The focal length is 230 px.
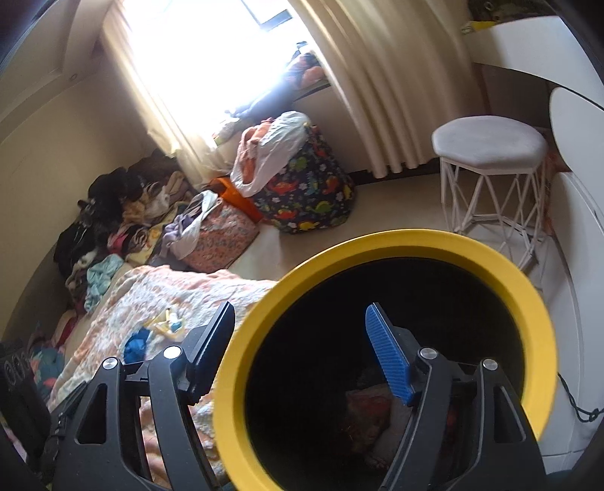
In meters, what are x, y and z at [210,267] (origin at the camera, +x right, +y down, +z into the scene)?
(-0.572, 0.121, 1.388)

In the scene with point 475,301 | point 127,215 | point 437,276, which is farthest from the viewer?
point 127,215

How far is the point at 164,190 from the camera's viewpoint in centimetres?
152.4

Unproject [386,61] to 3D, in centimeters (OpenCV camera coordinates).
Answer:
(36.8, -80.1, 70.0)

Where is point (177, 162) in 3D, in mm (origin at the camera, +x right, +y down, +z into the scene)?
(-1027, -714, 1647)

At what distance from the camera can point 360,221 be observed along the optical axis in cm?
113.0

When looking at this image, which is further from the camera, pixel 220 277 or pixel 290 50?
pixel 290 50

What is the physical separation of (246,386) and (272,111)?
52.72 inches

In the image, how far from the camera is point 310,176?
3.358 feet

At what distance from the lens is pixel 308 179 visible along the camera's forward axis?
1027 millimetres

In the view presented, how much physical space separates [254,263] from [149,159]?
1.367m

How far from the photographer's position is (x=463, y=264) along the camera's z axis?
16.3cm

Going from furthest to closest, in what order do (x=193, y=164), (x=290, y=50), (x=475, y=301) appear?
(x=193, y=164) > (x=290, y=50) > (x=475, y=301)

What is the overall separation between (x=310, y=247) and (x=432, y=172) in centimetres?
79.2

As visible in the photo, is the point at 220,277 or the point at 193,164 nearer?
the point at 220,277

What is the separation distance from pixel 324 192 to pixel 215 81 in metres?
1.462

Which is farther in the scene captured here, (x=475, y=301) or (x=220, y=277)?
(x=220, y=277)

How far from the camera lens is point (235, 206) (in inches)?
60.37

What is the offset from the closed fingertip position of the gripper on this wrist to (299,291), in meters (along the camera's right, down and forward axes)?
(-0.002, 0.008, 0.108)

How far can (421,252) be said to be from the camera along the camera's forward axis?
7.71 inches

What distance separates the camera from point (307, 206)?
3.626ft

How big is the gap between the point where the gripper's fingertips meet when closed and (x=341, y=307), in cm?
12.8

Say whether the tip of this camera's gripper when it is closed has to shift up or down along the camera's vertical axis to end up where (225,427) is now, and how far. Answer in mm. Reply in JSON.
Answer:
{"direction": "down", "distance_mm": 105}

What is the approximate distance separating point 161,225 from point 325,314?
66.55 inches

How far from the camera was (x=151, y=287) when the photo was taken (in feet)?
1.524

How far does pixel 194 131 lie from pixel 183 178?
1.371 ft

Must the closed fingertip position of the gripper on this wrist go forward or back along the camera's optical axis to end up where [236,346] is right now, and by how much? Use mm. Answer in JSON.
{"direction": "forward", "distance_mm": 72}
